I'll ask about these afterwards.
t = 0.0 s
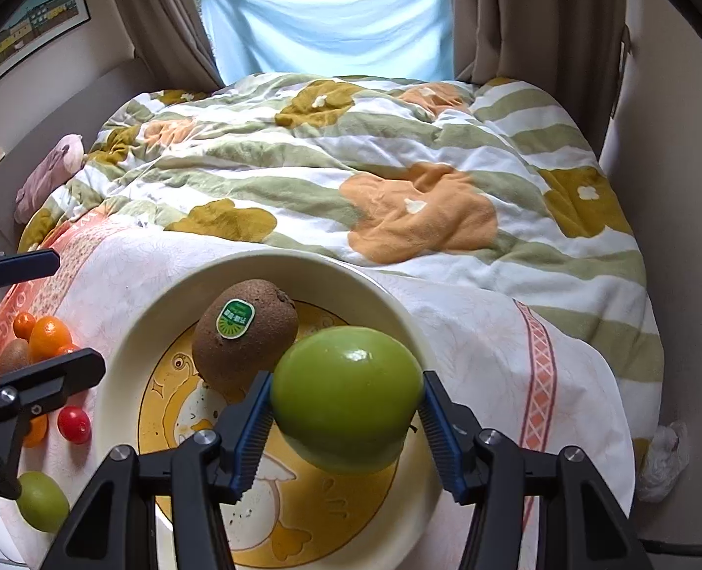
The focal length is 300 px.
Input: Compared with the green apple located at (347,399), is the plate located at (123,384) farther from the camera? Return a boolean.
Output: true
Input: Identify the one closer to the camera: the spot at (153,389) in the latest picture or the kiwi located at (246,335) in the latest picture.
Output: The kiwi located at (246,335) in the latest picture is the nearer one.
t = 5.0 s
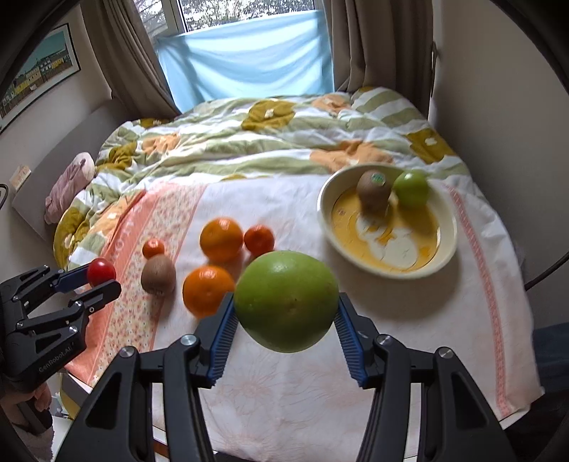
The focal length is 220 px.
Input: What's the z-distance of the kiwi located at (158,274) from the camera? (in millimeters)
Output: 238 millimeters from the camera.
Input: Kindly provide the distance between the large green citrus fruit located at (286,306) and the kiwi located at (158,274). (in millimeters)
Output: I get 223 millimeters.
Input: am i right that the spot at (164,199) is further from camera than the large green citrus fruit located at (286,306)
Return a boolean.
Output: true
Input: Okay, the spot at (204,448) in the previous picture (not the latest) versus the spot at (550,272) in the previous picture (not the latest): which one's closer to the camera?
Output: The spot at (204,448) in the previous picture (not the latest) sits closer.
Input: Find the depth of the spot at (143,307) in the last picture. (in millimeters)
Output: Around 254 millimeters.
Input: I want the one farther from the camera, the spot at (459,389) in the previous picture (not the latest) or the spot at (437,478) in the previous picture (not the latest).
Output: I'd go with the spot at (459,389) in the previous picture (not the latest).
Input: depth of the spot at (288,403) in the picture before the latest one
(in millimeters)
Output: That's 89 millimeters.
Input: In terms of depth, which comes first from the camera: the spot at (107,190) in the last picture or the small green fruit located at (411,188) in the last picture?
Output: I'd say the small green fruit located at (411,188) in the last picture.
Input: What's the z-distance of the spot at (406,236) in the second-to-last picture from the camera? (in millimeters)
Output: 448 millimeters.
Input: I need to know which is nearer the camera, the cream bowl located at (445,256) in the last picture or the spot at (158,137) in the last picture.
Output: The cream bowl located at (445,256) in the last picture is closer.
